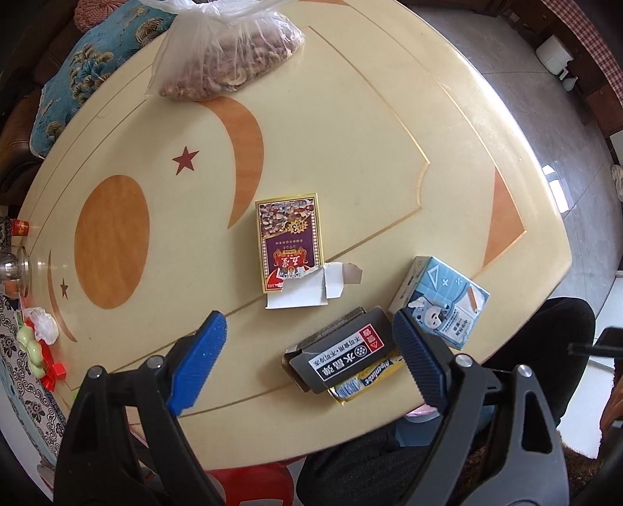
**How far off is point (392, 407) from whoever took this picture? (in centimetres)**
roughly 23.0 centimetres

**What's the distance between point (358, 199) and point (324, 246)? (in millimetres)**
roughly 59 millimetres

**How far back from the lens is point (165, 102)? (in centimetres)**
roughly 25.5 centimetres

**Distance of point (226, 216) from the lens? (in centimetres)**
roughly 24.5 centimetres

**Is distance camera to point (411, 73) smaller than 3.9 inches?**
no

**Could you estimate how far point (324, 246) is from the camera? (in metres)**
roughly 0.239 metres

